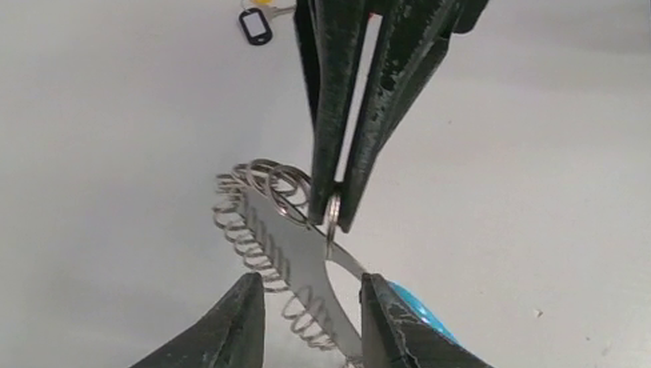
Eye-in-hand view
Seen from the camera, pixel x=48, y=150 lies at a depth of 45 cm.
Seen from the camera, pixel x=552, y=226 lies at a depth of 35 cm.
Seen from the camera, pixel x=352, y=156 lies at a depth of 16 cm.
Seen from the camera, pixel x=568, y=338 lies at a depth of 31 cm.
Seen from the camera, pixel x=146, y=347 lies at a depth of 34 cm.
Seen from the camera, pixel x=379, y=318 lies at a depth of 11 cm.
